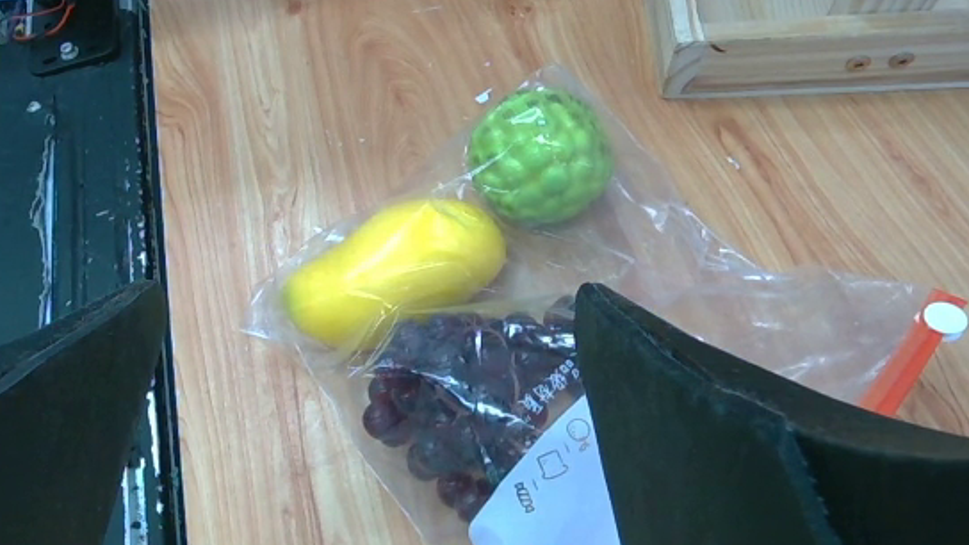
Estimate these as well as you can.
1. Would a gripper moving from the ball to the fruit near [398, 269] need to go leftward in the frame? Answer in JSON.
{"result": "yes"}
2. If the robot clears objects from right to left in the image, which does it pick first, the fruit near [398, 269] or the ball? Answer in JSON.
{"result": "the ball"}
3. Which has less clearance from the photo's top edge, the ball or the fruit near [398, 269]? Answer in JSON.
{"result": "the ball"}
